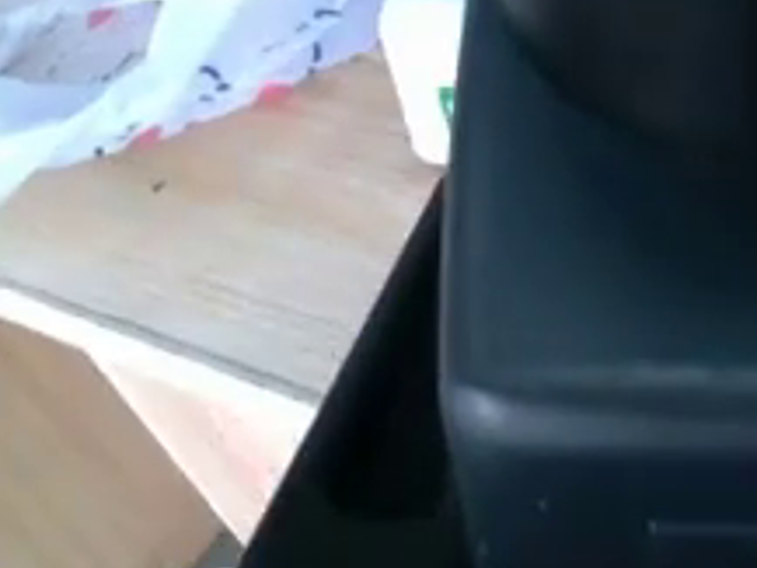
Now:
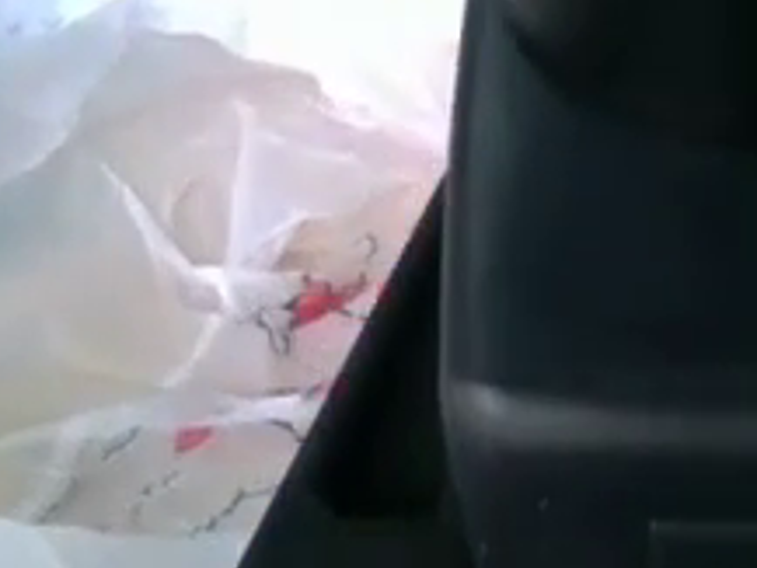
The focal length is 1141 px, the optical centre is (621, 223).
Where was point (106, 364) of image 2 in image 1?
out of view
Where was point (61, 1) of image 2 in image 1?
out of view
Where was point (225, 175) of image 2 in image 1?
out of view
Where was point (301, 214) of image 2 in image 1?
out of view
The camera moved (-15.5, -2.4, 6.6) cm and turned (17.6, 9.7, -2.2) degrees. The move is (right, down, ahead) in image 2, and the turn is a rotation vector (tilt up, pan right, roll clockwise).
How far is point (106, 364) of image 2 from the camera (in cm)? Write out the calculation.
Match in image 1: out of view, so can't triangulate
Estimated depth ~ 42.1 cm
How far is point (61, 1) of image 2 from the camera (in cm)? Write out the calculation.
Match in image 1: out of view, so can't triangulate
Estimated depth ~ 38.1 cm
